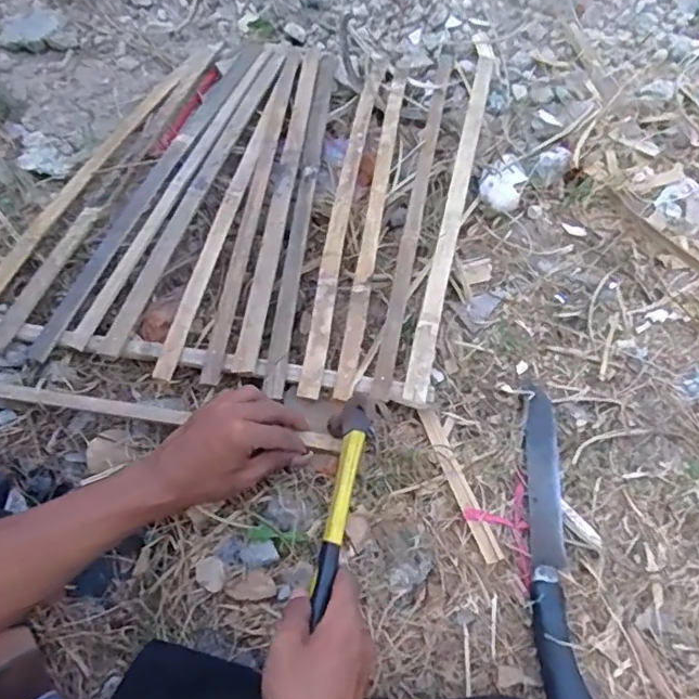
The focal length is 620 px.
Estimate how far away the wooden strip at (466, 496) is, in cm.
57.7
